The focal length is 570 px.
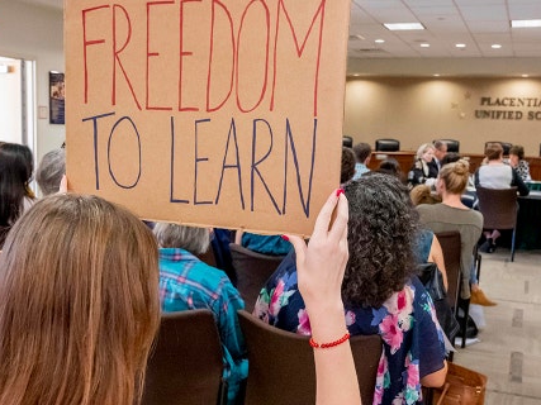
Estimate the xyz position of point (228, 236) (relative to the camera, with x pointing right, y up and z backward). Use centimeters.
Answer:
(-21, -17, -296)

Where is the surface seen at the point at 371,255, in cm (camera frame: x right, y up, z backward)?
(27, -14, -149)

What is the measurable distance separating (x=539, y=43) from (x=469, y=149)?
350 centimetres

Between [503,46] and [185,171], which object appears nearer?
[185,171]

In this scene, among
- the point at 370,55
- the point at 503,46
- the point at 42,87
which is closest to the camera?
the point at 42,87

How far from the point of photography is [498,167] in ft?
18.7

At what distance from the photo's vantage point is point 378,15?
24.0 feet

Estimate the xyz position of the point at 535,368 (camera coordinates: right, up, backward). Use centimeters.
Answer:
(152, -96, -318)

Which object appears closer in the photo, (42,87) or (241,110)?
(241,110)

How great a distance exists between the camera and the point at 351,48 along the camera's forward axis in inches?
413

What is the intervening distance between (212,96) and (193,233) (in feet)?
3.36

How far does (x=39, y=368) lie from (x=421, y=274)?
158 centimetres

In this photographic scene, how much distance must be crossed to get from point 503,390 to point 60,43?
683 cm

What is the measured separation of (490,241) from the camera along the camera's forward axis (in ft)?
20.1

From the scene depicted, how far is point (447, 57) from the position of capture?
11.3 m

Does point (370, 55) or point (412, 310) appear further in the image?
point (370, 55)

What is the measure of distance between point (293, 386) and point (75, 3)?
102 cm

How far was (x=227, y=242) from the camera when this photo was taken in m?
2.87

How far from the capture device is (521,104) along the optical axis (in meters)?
11.8

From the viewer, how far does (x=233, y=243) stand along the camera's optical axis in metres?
2.86

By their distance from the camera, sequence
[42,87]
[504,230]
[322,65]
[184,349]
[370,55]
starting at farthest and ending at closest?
1. [370,55]
2. [42,87]
3. [504,230]
4. [184,349]
5. [322,65]

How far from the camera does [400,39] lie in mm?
9242

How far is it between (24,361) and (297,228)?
40 cm
